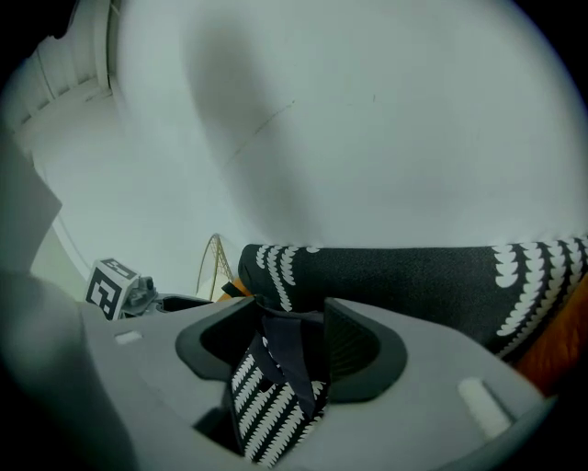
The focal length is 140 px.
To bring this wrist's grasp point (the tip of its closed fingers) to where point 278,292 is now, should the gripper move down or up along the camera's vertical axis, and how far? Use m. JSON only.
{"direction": "down", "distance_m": 0.159}

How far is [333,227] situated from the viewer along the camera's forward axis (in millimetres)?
308

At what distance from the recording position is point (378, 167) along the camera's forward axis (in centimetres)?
18.0

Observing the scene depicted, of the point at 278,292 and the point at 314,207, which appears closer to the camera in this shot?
the point at 314,207

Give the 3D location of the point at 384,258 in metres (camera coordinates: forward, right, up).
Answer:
(0.261, 0.194, -0.053)

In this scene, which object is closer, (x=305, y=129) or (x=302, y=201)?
(x=305, y=129)

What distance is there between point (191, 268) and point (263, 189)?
116.5 cm

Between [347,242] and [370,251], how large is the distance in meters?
0.056

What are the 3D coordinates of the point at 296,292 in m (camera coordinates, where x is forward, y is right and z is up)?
(0.410, 0.011, -0.186)

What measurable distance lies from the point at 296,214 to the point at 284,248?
0.144 metres

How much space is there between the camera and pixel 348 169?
21.0cm

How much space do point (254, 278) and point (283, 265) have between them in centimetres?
19.2

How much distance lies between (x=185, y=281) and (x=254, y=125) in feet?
4.452

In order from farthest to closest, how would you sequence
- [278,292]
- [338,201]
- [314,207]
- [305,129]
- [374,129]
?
[278,292] → [314,207] → [338,201] → [305,129] → [374,129]

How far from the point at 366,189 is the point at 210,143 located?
0.443 m

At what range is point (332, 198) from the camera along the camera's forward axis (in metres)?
0.265

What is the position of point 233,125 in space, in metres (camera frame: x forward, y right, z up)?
(0.268, -0.140, 0.255)

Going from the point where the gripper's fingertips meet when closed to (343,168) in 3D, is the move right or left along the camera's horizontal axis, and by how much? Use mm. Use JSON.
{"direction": "right", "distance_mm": 92}

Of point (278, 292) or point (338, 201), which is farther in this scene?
point (278, 292)

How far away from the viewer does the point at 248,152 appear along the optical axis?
0.301 m

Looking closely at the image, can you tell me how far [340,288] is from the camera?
31.8 cm

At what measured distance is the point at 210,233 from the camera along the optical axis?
2.687 ft

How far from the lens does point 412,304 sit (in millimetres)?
217

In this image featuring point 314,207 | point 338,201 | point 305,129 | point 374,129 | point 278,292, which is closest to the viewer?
point 374,129

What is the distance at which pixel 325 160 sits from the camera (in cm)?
22.2

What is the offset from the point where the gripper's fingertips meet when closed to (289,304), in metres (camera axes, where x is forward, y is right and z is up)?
(0.340, -0.003, -0.195)

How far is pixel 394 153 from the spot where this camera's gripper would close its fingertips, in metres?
0.227
